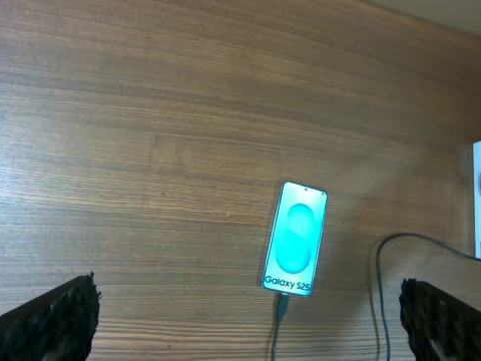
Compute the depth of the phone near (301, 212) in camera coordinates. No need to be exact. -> Estimated at 45 cm.
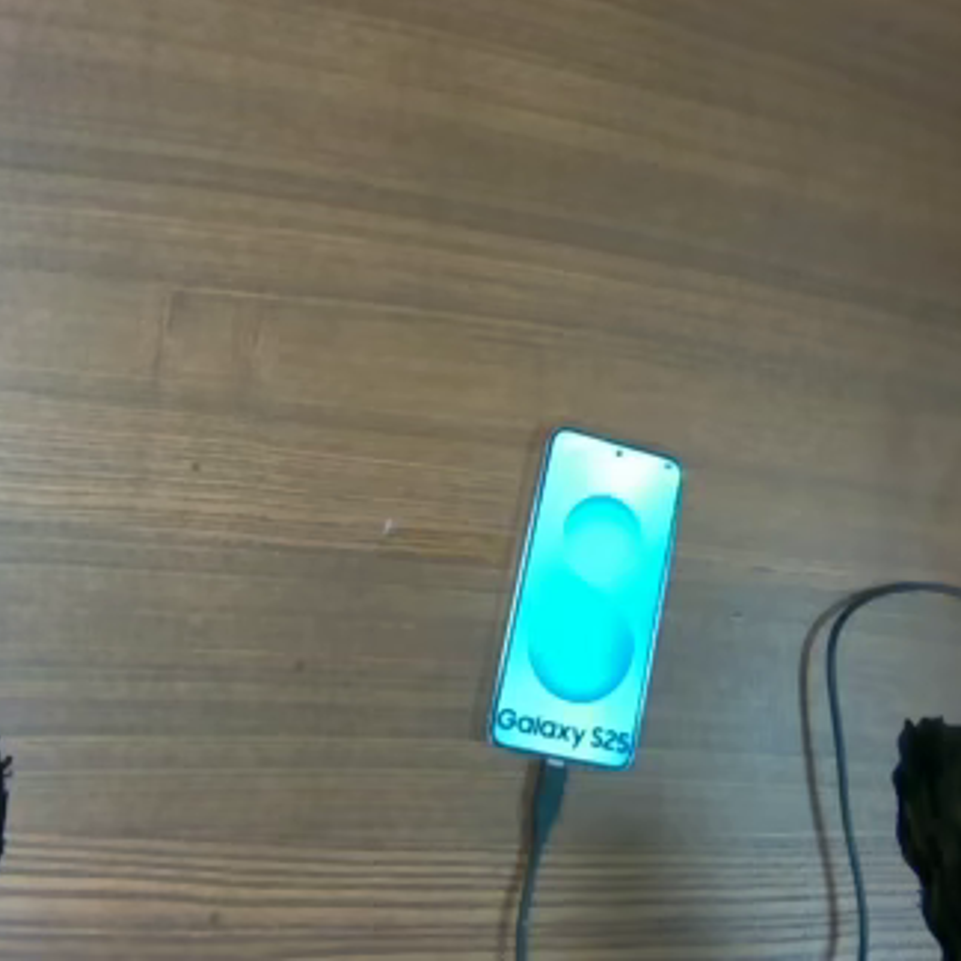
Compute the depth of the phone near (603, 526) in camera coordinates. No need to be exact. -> Estimated at 45 cm.
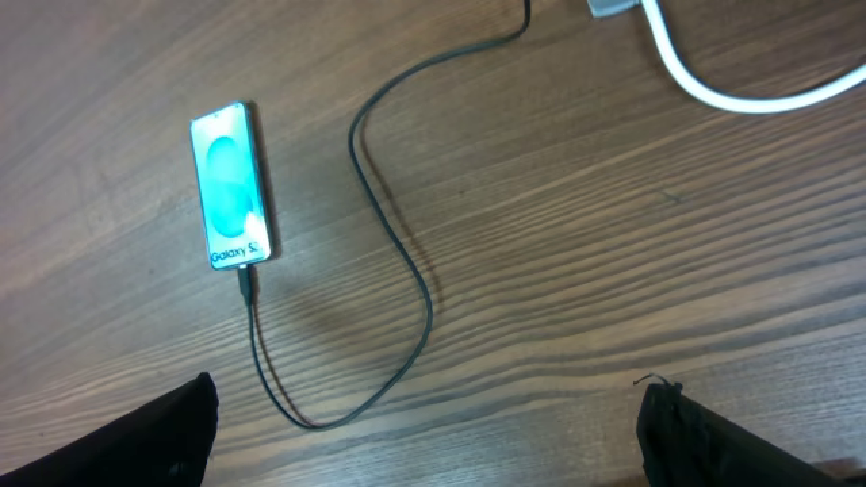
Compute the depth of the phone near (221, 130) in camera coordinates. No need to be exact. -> Estimated at 40 cm.
